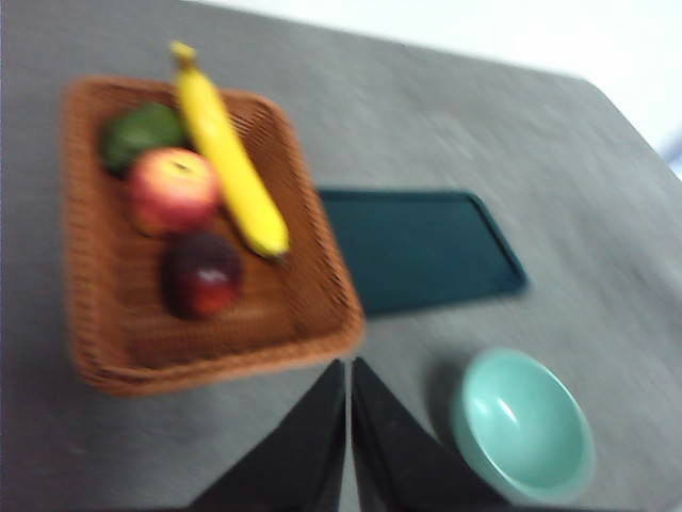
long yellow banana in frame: yes
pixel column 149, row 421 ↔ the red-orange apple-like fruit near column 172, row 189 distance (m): 0.168
